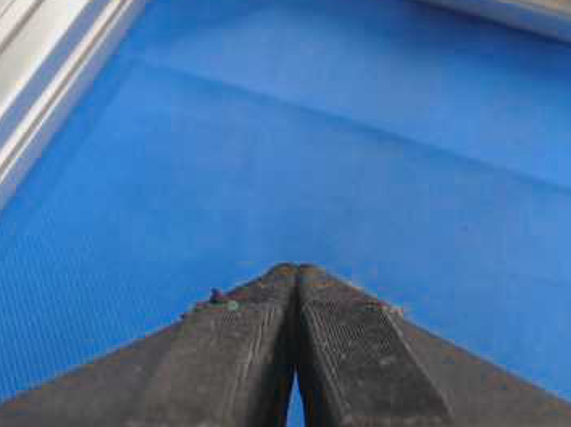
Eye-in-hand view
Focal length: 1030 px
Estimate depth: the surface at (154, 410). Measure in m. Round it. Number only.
0.08

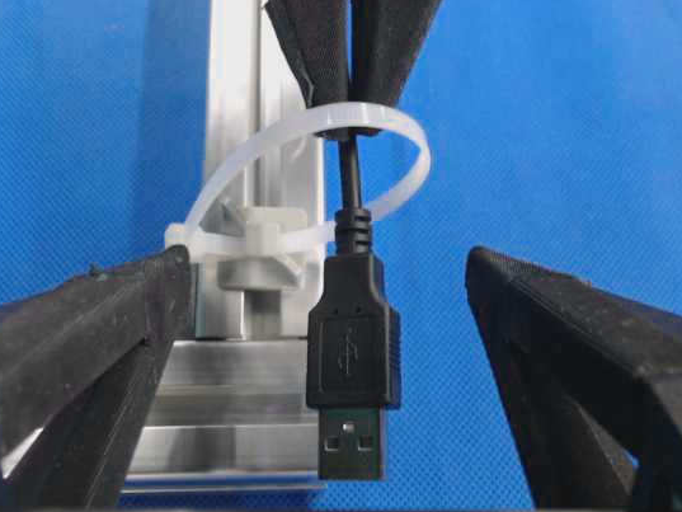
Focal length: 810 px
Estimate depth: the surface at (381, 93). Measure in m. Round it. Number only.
0.13

